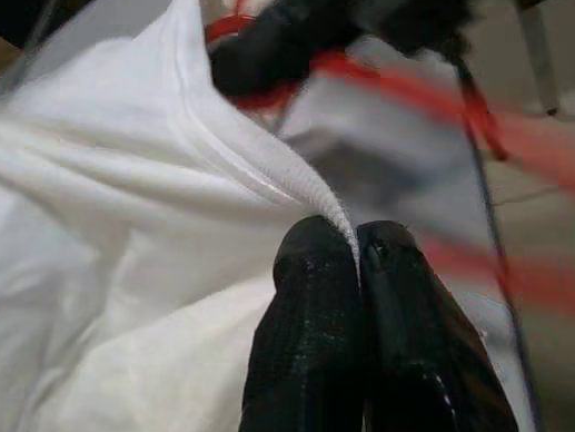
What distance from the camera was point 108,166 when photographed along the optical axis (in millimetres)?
166

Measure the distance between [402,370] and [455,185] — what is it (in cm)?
17.8

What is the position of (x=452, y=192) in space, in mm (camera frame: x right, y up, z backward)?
(81, 12, -218)

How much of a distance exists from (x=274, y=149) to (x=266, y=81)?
0.073 m

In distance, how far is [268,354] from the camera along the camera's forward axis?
6.1 cm

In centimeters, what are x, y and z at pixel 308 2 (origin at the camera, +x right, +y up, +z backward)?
(0.8, 7.9, -16.5)

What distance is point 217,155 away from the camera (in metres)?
0.128

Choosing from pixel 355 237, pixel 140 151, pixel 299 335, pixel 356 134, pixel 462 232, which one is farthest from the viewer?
pixel 356 134

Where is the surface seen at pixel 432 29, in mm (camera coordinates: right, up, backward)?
(52, 67, -159)

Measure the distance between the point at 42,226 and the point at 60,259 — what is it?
0.018 m

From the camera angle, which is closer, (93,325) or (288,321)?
(288,321)

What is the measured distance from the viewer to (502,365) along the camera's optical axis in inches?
7.06

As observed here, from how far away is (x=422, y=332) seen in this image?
0.198 ft

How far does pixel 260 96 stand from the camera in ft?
0.600

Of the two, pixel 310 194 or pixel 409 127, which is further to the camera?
pixel 409 127

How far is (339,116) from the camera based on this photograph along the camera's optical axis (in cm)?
28.1

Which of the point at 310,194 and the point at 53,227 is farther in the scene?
the point at 53,227

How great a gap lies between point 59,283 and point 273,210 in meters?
0.155

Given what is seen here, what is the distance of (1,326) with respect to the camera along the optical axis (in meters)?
0.227

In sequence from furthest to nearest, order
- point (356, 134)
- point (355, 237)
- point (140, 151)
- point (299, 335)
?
point (356, 134) → point (140, 151) → point (355, 237) → point (299, 335)

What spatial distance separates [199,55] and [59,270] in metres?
0.126

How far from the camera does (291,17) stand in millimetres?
168

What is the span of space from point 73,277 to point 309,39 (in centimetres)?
15.5
